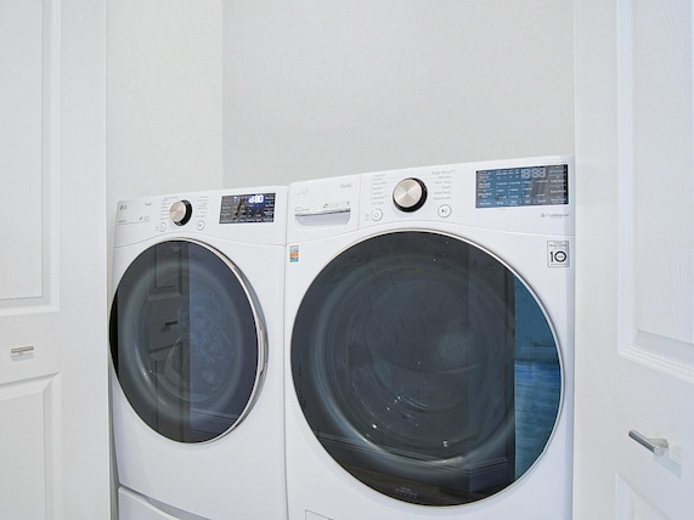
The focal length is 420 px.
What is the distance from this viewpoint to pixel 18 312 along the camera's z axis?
43.2 inches

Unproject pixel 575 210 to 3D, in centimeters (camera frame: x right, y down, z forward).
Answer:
(40, -9, 75)

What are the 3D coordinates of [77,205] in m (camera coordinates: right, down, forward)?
(-0.80, -0.16, 1.22)

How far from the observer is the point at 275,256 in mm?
1021

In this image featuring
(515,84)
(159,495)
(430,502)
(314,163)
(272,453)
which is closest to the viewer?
(430,502)

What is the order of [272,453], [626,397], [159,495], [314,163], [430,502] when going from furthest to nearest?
[314,163] → [159,495] → [272,453] → [430,502] → [626,397]

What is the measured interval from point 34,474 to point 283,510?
71cm

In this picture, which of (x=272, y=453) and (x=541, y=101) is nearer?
(x=272, y=453)

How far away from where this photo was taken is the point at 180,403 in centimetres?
113

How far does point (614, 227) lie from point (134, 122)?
4.93 feet

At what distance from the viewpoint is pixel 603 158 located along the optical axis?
64 centimetres

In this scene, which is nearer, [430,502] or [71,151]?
[430,502]

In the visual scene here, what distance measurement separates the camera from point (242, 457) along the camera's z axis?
3.40 ft

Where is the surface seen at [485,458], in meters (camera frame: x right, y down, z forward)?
(0.26, 0.37, 0.79)

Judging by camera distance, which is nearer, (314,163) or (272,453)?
(272,453)

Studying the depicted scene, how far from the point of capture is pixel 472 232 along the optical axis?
0.81 metres

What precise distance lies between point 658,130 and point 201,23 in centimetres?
187

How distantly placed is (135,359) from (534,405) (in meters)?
1.07

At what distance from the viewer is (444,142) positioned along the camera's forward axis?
1.51 meters

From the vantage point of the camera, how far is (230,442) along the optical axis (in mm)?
1052

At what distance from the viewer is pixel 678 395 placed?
0.49m

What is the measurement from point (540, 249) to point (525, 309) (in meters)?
0.11

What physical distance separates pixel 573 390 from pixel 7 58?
4.98 feet
